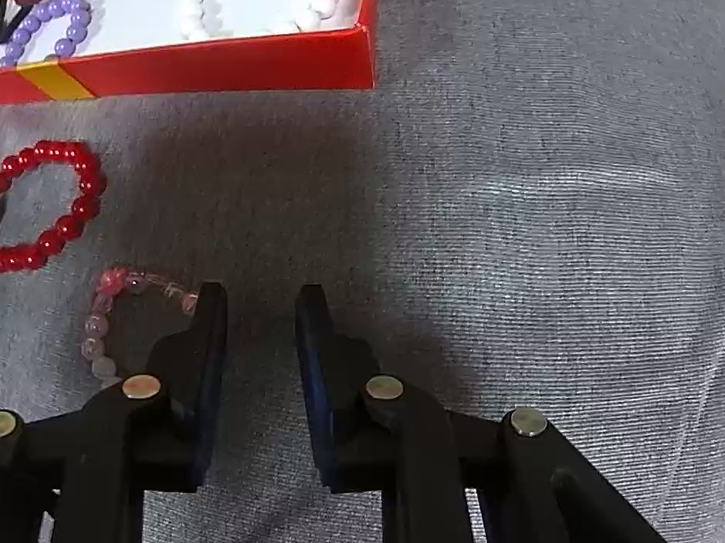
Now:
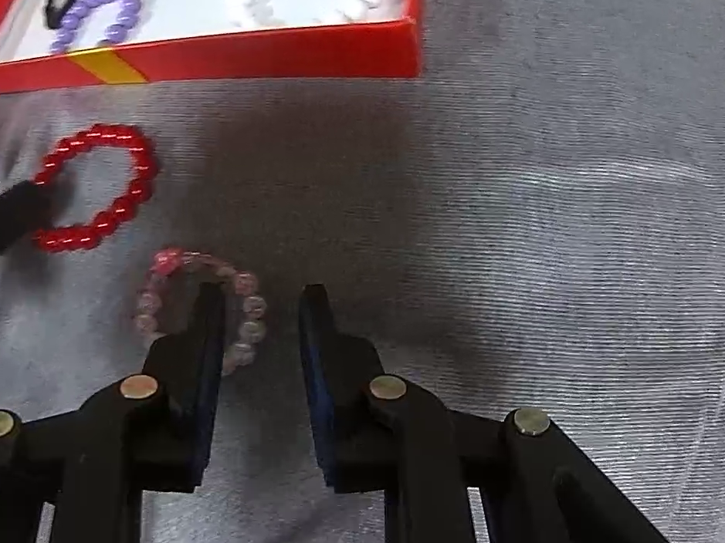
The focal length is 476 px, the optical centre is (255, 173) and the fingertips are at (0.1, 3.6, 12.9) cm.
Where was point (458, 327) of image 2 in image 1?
[420, 344]
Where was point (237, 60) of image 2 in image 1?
[186, 72]
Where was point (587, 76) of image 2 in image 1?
[549, 83]
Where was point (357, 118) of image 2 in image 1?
[308, 130]
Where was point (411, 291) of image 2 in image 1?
[369, 308]
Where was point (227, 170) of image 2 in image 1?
[175, 185]
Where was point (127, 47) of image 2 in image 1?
[76, 60]
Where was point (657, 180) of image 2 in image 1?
[624, 187]
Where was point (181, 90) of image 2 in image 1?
[130, 105]
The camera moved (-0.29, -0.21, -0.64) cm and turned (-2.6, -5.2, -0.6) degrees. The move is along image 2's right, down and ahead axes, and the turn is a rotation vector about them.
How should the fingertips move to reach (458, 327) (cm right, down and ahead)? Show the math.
Same point in image 1: (420, 344)
Lens distortion: too large to triangulate
Depth by eye ~ 12.4 cm
Right of the camera ~ 5.9 cm
Down from the camera ~ 4.5 cm
From the fingertips = (right, down, depth) - fingertips = (5.9, 4.5, 12.4) - (0.1, 3.6, 12.9) = (5.8, 0.9, -0.5) cm
Between the fingers? no
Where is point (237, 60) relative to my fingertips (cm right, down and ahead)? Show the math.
Same point in image 1: (186, 72)
Lens distortion: small
With the camera's turn undone = (186, 72) rotated by (2.6, 5.2, 0.6) degrees = (230, 50)
Disparity in y = 50 - 60 = -10 px
Pixels from centre = 50 - 173 = -123 px
Depth = (focal length * move down - pixels from centre * move ahead) / disparity = (476 * (-0.21) - (-123) * (-0.64)) / (-10) = (-99.96 - 78.72) / (-10) = -178.68 / (-10) = 17.9 cm
Right of the camera = (x - centre x) * depth / focal length = (237 - 255) * 17.9 / 476 = -0.7 cm
Down from the camera = (y - centre y) * depth / focal length = (60 - 173) * 17.9 / 476 = -4.2 cm
From the fingertips = (right, down, depth) - fingertips = (-0.7, -4.2, 17.9) - (0.1, 3.6, 12.9) = (-0.8, -7.8, 5.0) cm
Between the fingers? no
